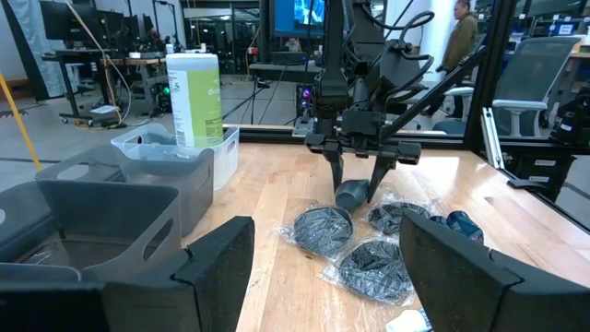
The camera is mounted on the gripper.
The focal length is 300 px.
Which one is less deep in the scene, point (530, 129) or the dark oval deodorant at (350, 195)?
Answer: The dark oval deodorant at (350, 195)
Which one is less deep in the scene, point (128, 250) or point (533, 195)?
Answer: Point (128, 250)
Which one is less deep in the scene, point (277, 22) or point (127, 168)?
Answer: Point (127, 168)
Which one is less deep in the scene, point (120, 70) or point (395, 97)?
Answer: Point (395, 97)
